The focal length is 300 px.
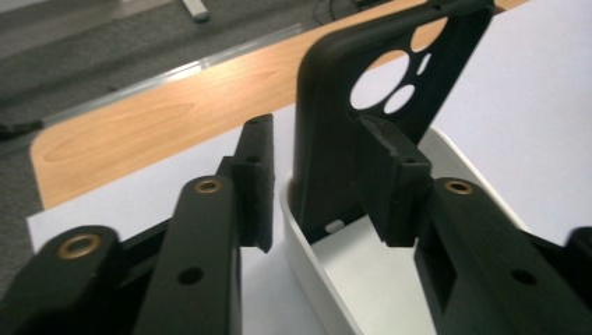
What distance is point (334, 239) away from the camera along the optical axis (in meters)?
0.224

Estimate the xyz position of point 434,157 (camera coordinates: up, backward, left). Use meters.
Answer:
(0.006, -0.170, -0.078)

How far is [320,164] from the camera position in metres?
0.126

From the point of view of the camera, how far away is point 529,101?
306 mm

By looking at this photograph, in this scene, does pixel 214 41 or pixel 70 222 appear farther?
pixel 214 41

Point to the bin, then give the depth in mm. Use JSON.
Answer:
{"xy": [300, 242], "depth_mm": 130}

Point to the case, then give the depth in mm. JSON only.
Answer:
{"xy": [328, 105], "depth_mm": 107}

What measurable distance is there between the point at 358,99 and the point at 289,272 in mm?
173

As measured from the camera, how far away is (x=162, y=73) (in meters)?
1.161

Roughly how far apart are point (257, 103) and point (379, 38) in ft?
0.737

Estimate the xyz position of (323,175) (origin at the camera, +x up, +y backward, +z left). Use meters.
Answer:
(-0.003, -0.138, -0.012)

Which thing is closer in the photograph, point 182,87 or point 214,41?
point 182,87

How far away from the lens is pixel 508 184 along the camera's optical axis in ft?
0.846

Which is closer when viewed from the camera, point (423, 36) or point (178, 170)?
point (178, 170)

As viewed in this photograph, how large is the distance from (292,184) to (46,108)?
129.5cm

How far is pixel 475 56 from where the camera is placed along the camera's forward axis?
1.087ft

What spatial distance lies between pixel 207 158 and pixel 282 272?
0.366 feet

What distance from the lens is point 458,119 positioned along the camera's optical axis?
0.946 ft

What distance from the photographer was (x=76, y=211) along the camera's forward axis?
225 millimetres
